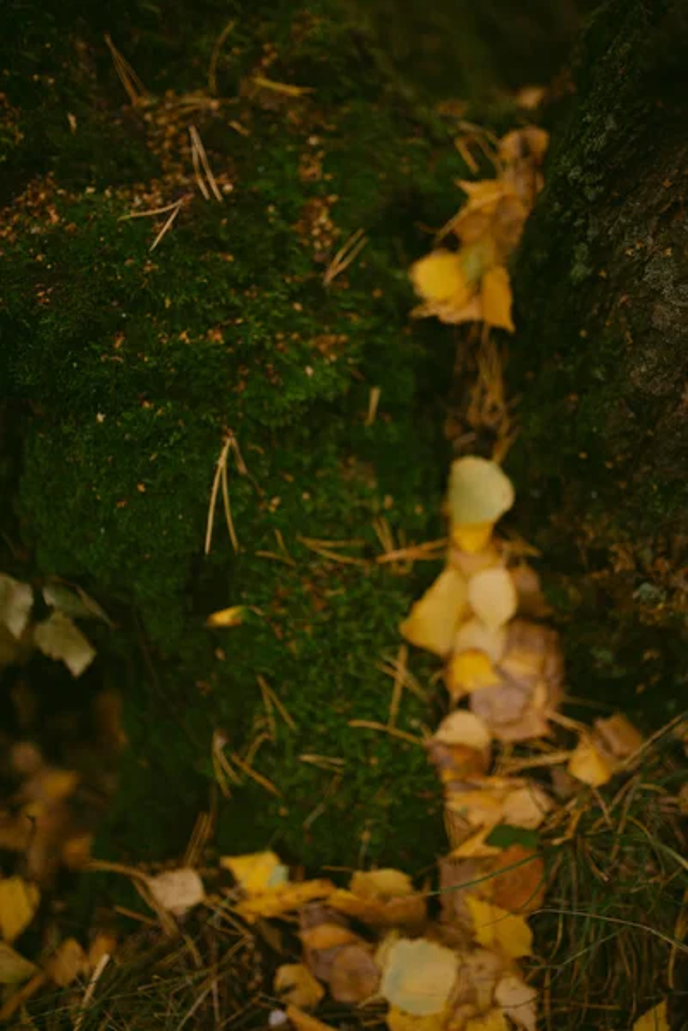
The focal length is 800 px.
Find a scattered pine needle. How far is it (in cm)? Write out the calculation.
Pixel: (203, 167)
Edges: (190, 126), (221, 203)
Apparent size = sqrt((221 - 190)^2 + (203 - 126)^2) = 83 px
True size ≈ 3.7 cm
Distance from the camera = focal length * true size / apparent size = 800 * 3.7 / 83 = 35.7 cm
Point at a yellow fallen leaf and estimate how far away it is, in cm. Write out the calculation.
Pixel: (282, 899)
Edges: (236, 911), (332, 885)
Apparent size = sqrt((332 - 236)^2 + (911 - 885)^2) = 99 px
True size ≈ 4.8 cm
Distance from the camera = focal length * true size / apparent size = 800 * 4.8 / 99 = 38.8 cm
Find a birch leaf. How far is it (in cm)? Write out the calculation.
Pixel: (64, 643)
Edges: (40, 622), (88, 665)
Apparent size = sqrt((88 - 40)^2 + (665 - 622)^2) = 64 px
True size ≈ 3.1 cm
Distance from the camera = focal length * true size / apparent size = 800 * 3.1 / 64 = 38.8 cm
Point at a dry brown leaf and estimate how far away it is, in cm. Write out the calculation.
Pixel: (380, 909)
Edges: (327, 901), (425, 915)
Apparent size = sqrt((425 - 327)^2 + (915 - 901)^2) = 99 px
True size ≈ 4.6 cm
Distance from the camera = focal length * true size / apparent size = 800 * 4.6 / 99 = 37.2 cm
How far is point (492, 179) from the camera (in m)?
0.39
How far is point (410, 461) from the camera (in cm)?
38.4
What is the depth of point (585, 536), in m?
0.36
